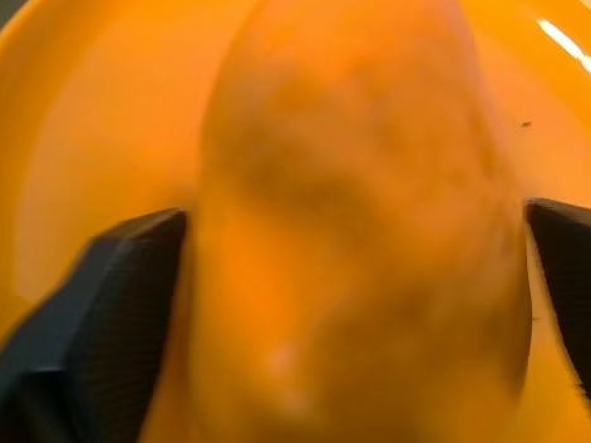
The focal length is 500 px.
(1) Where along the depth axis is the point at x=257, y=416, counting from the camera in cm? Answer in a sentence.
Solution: From the lens, the point at x=257, y=416 is about 7.0 centimetres away.
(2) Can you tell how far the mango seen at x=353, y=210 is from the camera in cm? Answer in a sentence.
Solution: Looking through the camera, the mango seen at x=353, y=210 is about 7.4 centimetres away.
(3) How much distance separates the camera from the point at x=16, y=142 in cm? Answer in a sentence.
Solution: In camera coordinates, the point at x=16, y=142 has a depth of 10.1 centimetres.
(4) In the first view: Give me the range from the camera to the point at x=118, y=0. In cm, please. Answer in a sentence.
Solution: Looking through the camera, the point at x=118, y=0 is about 11.5 centimetres away.
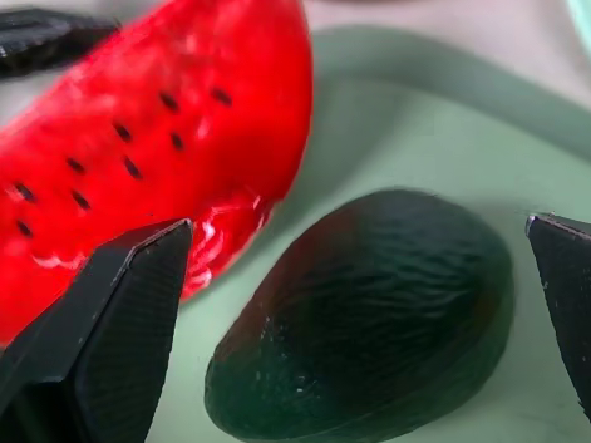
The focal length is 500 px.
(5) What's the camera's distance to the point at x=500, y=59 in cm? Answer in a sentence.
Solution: The distance between the lens and the point at x=500, y=59 is 16.1 centimetres.
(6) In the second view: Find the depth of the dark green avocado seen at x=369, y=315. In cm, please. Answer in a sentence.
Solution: The dark green avocado seen at x=369, y=315 lies at roughly 10.3 centimetres from the camera.
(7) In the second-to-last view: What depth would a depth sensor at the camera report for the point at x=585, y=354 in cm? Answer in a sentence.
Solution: The camera is separated from the point at x=585, y=354 by 8.0 centimetres.
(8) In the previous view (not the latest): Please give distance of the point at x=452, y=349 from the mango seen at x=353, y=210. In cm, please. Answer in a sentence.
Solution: The straight-line distance between the point at x=452, y=349 and the mango seen at x=353, y=210 is 2.6 centimetres.
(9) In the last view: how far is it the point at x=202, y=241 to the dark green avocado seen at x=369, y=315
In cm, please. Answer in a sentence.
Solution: In the real scene, the point at x=202, y=241 and the dark green avocado seen at x=369, y=315 are separated by 7.3 centimetres, point to point.
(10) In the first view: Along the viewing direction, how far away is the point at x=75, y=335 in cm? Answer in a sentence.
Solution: The point at x=75, y=335 appears at a camera distance of 6.2 centimetres.
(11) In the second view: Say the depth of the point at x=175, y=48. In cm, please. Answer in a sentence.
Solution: The distance between the lens and the point at x=175, y=48 is 12.9 centimetres.
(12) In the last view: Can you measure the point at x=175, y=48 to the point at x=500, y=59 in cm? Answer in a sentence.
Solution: Between the point at x=175, y=48 and the point at x=500, y=59, the distance is 10.6 centimetres.
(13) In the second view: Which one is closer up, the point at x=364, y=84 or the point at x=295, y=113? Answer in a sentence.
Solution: Checking the point at x=364, y=84 against the point at x=295, y=113, the one with less depth is the point at x=295, y=113.
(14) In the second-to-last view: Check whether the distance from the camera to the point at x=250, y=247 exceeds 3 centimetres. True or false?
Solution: true
